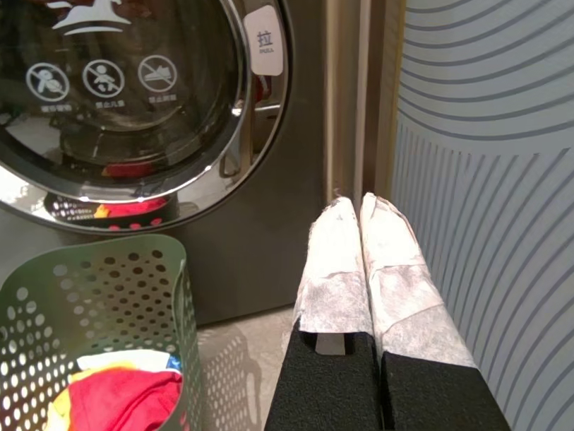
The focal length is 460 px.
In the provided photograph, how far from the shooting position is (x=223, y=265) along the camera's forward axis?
89.4cm

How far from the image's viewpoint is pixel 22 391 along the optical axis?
0.691 metres

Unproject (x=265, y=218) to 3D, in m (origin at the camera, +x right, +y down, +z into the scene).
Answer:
(-0.038, 0.006, 0.859)

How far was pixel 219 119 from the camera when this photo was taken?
2.416 feet

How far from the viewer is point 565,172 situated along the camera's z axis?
212 millimetres

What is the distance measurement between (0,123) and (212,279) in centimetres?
43.2

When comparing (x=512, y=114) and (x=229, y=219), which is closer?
(x=512, y=114)

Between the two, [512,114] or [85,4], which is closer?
[512,114]

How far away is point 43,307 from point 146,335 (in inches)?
7.37

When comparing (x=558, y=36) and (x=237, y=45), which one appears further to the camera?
(x=237, y=45)

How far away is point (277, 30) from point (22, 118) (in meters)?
0.386

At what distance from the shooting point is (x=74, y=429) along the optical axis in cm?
70.0

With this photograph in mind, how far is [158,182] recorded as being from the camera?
0.770 metres

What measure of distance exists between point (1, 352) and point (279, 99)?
54.8cm

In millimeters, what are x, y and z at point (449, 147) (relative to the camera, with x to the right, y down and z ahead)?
(110, -46, 303)

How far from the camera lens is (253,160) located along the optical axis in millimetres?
774

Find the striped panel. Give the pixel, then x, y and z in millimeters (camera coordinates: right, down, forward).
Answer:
[572,186], at (138, -14, 210)

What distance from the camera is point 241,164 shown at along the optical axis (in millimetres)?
773
